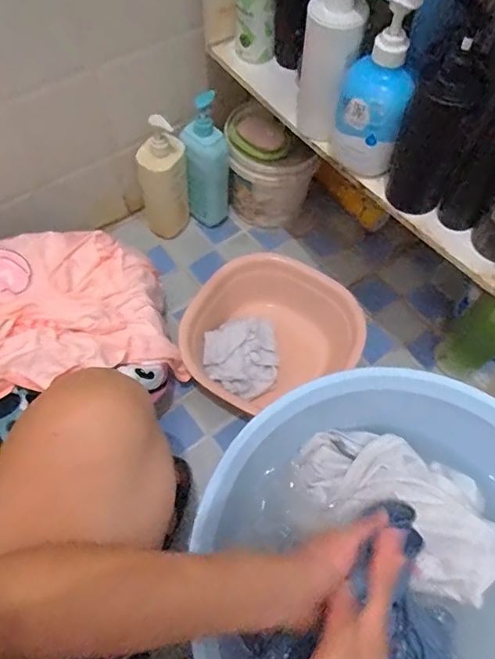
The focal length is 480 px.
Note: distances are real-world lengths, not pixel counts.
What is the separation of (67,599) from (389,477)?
354mm

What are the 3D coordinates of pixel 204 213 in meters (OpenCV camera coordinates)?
(-0.084, -0.226, 0.955)

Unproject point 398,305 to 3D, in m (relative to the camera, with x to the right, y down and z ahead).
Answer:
(0.301, -0.048, 0.952)

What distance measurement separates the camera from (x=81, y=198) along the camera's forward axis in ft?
2.96

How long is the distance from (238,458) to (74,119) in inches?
24.58

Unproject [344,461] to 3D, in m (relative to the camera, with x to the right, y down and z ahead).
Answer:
(0.112, 0.152, 0.546)

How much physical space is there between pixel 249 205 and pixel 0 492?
720mm

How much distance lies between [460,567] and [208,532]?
25.9cm

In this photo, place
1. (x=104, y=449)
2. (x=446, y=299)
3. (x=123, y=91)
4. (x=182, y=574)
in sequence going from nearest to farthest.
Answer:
(x=182, y=574) < (x=104, y=449) < (x=123, y=91) < (x=446, y=299)

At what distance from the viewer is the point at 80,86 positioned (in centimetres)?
76.5

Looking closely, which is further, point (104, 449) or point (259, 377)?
point (259, 377)

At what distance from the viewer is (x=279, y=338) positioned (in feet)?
3.00

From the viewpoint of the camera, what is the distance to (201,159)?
2.917ft

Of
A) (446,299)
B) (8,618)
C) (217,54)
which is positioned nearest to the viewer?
(8,618)

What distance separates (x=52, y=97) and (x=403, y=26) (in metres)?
0.52

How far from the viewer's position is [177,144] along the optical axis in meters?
0.82

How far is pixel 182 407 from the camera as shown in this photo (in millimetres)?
811

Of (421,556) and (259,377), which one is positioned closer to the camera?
(421,556)

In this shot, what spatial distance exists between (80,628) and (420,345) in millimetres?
769

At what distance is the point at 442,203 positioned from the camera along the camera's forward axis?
57.8cm

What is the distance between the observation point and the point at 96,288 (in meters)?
0.74

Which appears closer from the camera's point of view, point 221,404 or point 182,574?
point 182,574

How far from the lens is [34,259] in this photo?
747mm
